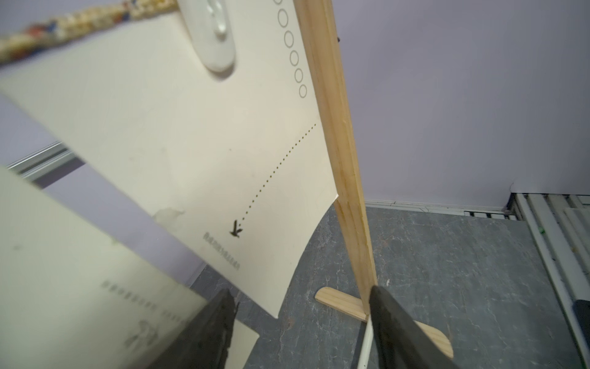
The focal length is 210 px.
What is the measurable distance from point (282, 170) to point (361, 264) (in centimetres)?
18.5

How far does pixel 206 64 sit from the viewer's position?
0.07 metres

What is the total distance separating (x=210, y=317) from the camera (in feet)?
0.25

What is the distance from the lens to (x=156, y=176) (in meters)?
0.06

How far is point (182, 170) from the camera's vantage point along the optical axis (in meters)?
0.07

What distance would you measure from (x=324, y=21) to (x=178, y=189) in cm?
10.1

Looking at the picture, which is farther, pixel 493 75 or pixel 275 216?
pixel 493 75

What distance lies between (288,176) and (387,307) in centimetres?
7.9

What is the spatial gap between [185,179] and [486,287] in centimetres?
48.6

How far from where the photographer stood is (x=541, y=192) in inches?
17.13

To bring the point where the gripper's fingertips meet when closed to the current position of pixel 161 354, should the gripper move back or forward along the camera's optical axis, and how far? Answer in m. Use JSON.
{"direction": "back", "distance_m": 0.032}

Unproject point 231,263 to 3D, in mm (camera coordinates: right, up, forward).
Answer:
(-30, -35, 93)

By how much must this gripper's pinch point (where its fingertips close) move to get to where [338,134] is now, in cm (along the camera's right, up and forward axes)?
(2.8, 8.1, 4.9)

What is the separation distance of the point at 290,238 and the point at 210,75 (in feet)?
0.32

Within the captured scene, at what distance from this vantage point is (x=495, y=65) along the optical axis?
1.111 feet

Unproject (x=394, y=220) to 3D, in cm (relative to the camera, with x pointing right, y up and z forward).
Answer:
(23.6, -8.7, 50.6)

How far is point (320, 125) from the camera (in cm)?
14.3

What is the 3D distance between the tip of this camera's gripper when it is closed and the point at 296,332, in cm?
36.4

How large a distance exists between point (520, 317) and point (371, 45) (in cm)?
47.9

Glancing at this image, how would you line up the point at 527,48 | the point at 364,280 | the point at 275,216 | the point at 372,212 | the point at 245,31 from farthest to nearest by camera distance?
the point at 372,212, the point at 527,48, the point at 364,280, the point at 275,216, the point at 245,31

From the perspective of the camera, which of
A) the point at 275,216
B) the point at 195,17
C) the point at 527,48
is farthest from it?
the point at 527,48

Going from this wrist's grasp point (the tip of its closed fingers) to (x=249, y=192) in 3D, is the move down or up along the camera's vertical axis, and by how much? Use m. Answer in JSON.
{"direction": "up", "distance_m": 0.045}

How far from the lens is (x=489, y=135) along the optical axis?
1.325 feet

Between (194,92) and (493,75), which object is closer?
(194,92)

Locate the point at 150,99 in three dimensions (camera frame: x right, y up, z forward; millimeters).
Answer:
(-43, 23, 61)

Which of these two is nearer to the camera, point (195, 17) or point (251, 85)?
point (195, 17)

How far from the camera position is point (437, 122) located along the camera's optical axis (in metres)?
0.42
